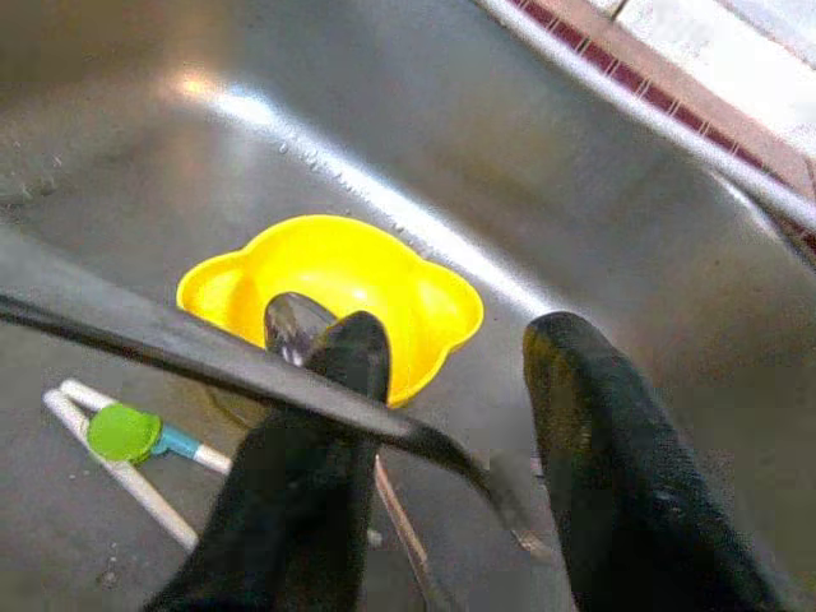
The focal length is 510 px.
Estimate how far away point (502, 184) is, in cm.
30.6
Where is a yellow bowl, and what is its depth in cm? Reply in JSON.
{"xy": [334, 297], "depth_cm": 25.1}
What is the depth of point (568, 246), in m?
0.31
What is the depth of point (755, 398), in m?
0.23
